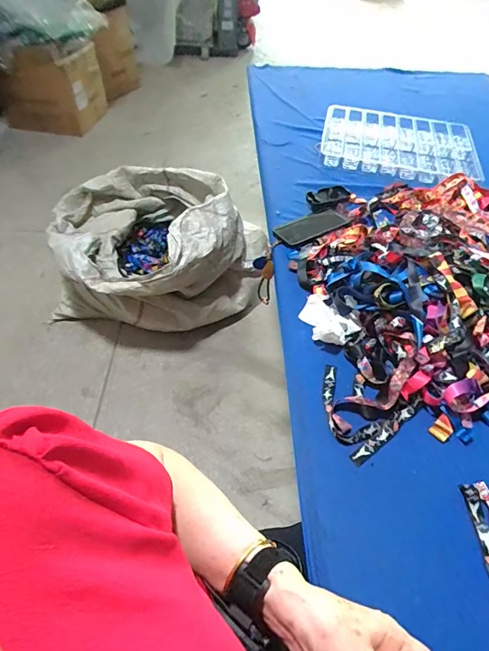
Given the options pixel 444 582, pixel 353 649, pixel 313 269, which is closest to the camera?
pixel 353 649

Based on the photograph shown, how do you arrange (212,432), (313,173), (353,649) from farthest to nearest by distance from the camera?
(212,432) → (313,173) → (353,649)

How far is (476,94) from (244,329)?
1305mm

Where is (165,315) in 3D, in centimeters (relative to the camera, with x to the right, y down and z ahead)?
(-29.7, -3.9, 150.0)

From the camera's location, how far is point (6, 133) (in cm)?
193.7

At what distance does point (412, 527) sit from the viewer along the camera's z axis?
1.695 ft

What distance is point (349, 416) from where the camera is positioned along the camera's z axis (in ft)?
1.974

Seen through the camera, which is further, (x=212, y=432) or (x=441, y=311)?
(x=212, y=432)

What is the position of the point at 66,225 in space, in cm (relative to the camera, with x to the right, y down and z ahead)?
(-70.1, -39.7, 158.2)

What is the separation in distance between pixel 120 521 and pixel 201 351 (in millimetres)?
1320

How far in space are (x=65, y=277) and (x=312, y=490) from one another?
3.904 ft

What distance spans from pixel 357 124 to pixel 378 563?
1229 millimetres

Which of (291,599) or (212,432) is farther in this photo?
(212,432)

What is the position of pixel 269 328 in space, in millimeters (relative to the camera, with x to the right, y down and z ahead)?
(98, 12, 1594)

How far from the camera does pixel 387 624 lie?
1.127 feet

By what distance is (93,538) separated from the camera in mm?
244

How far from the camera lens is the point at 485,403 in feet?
2.003

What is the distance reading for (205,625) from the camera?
277 millimetres

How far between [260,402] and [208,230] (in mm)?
637

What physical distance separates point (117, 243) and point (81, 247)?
19.6cm

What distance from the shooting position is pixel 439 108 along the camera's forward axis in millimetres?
1522

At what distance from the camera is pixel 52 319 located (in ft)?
5.196

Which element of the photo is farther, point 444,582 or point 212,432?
point 212,432
